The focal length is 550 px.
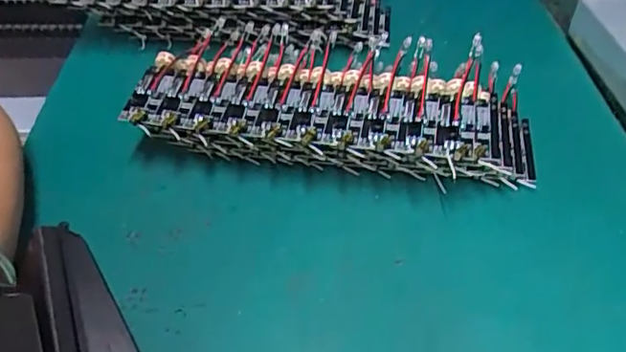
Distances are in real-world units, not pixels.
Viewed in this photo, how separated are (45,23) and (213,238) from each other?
877 millimetres

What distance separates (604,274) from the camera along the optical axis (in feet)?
0.703

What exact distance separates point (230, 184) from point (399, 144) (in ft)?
0.269

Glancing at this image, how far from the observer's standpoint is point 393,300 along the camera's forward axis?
0.211 meters

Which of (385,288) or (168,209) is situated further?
(168,209)

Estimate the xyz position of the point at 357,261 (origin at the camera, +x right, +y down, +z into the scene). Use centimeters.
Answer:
(1.8, 3.5, 22.5)

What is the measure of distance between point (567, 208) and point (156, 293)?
17.7 centimetres

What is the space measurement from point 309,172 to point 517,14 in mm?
203

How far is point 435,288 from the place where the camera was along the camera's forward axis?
21.4cm

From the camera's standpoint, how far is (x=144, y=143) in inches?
10.87

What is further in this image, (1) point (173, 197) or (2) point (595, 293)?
(1) point (173, 197)

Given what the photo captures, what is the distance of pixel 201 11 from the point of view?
0.310 meters

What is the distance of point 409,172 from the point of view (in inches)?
9.88

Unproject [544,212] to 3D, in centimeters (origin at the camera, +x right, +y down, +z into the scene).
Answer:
(10.0, 1.6, 23.6)

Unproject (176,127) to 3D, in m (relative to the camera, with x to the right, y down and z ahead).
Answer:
(-0.061, -0.022, 0.243)

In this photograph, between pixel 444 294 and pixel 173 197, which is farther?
pixel 173 197

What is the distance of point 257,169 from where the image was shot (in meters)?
0.260

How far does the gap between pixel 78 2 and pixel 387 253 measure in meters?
0.230

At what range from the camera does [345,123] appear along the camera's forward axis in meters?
0.236

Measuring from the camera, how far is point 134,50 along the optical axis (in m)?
0.349
